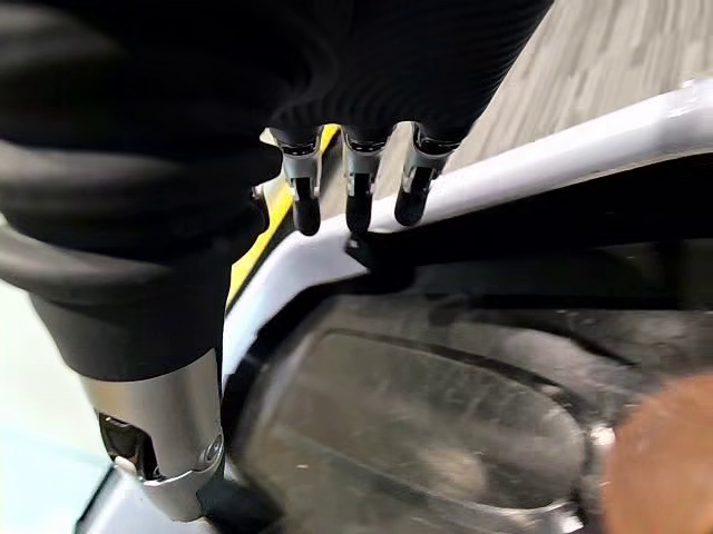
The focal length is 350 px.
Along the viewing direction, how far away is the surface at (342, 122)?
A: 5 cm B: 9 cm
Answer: B
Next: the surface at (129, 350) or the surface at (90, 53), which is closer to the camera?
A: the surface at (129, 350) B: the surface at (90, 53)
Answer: B
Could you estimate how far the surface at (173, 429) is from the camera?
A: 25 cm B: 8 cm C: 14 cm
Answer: B
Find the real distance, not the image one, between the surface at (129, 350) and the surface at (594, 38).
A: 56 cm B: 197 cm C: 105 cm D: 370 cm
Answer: C
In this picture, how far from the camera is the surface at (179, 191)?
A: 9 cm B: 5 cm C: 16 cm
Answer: B
